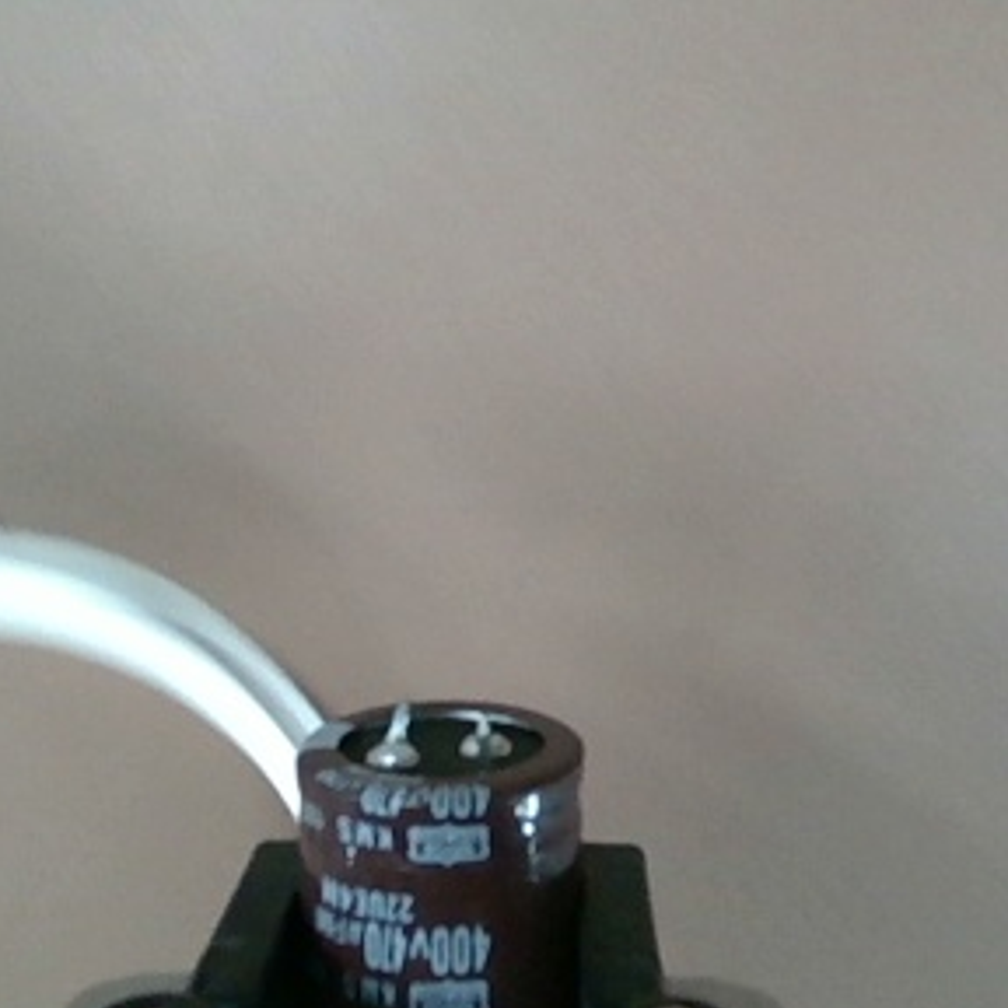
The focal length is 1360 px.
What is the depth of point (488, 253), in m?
0.26
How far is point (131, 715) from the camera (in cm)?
28.2
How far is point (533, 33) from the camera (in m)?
0.26
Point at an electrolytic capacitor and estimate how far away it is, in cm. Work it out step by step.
Location: (435, 950)
Opposite edges: (316, 960), (579, 960)
Size in the image = 579 - 316 = 263 px
Physical size: about 2.6 cm
Distance = focal length * physical size / size in the image = 1360 * 2.6 / 263 = 13.4 cm
